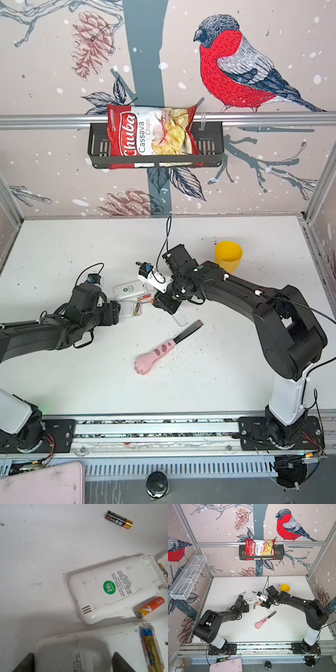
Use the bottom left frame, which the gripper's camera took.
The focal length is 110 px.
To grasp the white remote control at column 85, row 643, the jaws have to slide right.
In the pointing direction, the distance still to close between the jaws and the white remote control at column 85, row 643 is 1 centimeter.
